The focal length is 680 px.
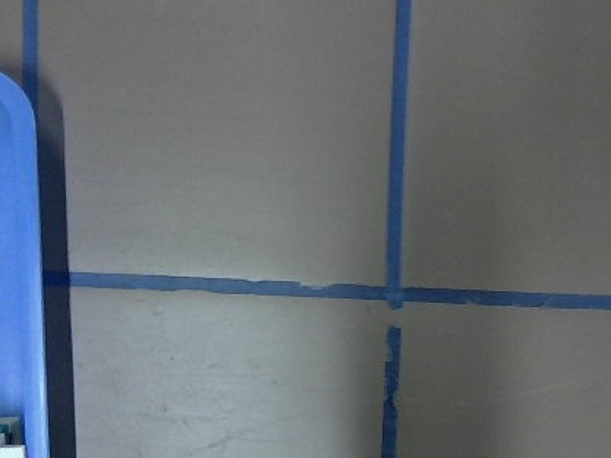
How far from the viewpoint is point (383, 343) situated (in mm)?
452

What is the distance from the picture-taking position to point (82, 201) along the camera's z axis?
457 millimetres

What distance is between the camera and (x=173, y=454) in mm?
459

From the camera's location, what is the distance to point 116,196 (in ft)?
1.495

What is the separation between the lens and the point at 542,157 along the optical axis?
17.51 inches

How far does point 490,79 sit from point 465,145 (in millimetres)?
45

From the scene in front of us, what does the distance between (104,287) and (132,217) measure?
0.165 ft

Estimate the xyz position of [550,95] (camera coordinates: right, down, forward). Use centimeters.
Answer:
(16.1, -8.8, 44.4)

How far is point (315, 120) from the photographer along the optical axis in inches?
17.70

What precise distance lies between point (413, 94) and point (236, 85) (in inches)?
4.54

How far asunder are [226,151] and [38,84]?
0.417 ft

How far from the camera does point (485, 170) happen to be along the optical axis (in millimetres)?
446

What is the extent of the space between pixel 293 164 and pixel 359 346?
12.9 centimetres

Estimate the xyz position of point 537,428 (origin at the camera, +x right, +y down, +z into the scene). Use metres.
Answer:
(0.158, 0.136, 0.450)

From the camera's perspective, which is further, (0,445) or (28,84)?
(28,84)

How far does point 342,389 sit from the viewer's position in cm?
45.4

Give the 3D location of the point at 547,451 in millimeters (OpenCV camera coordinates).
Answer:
(166, 153, 450)

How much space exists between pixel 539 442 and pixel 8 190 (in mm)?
392

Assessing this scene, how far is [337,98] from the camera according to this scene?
44.9cm
